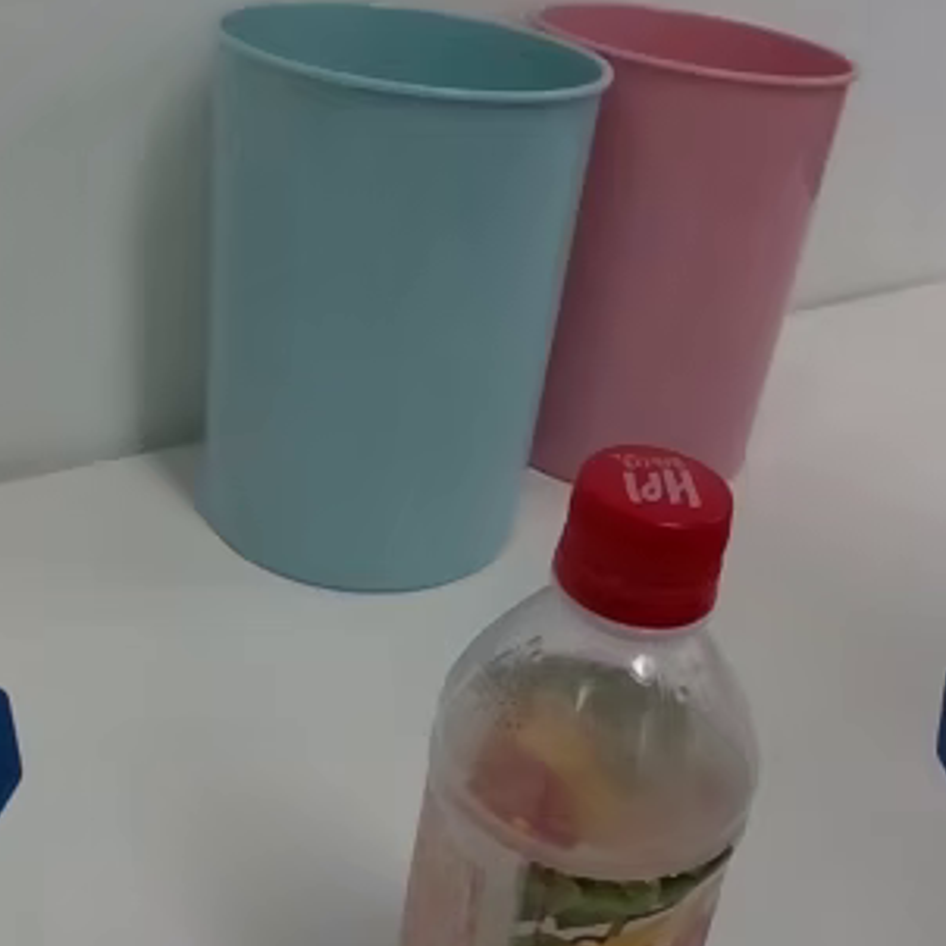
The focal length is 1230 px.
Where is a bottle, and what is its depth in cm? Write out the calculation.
Location: (587, 794)
Edge pixels: (419, 826), (710, 913)
Span in the image = sqrt((710 - 419)**2 + (913 - 826)**2) = 304 px
True span ~ 6.2 cm
Distance from the camera = focal length * true span / span in the image = 1230 * 6.2 / 304 = 25.1 cm
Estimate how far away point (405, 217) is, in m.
0.455
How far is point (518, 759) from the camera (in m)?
0.234
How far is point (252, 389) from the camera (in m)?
0.505
